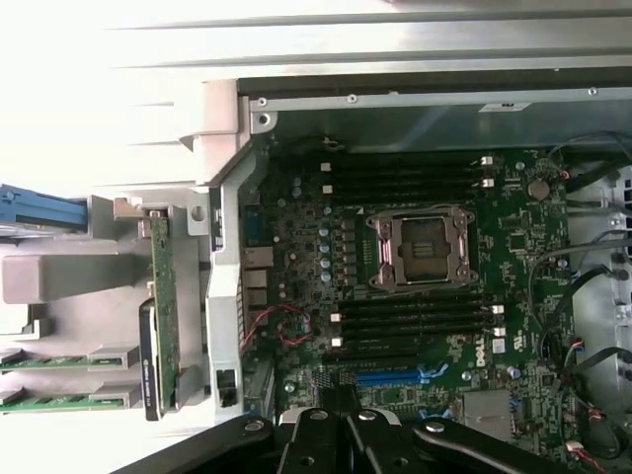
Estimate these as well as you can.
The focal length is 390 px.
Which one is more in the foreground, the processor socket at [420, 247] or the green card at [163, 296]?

Pretty sure it's the green card.

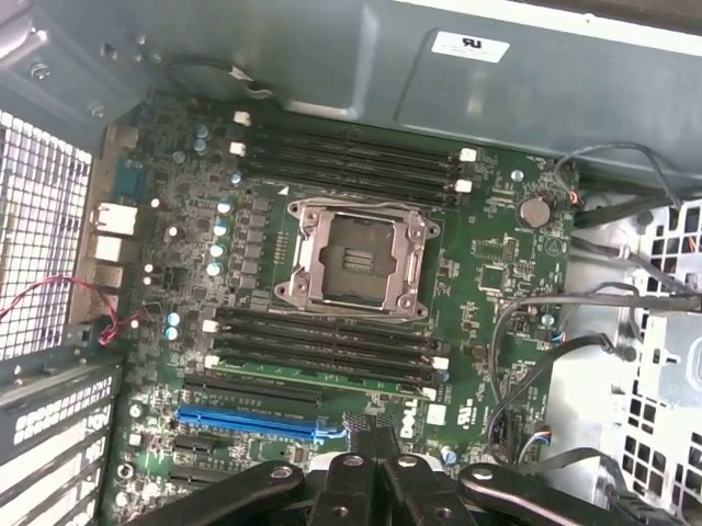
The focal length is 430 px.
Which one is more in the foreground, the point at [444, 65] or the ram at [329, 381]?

Pretty sure it's the point at [444, 65].

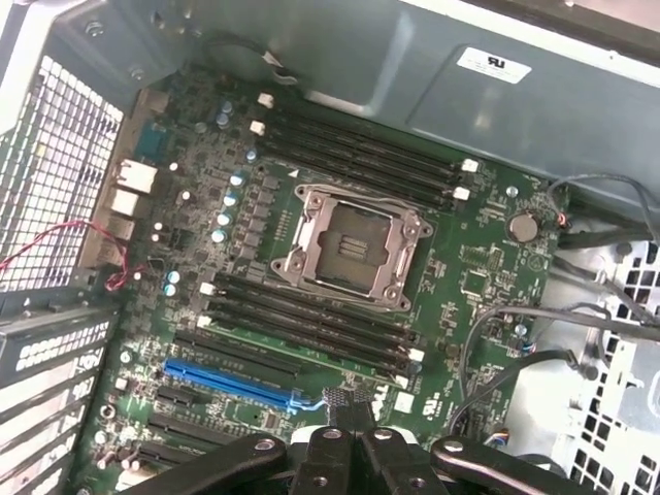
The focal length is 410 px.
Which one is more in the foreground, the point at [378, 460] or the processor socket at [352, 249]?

Pretty sure it's the point at [378, 460].

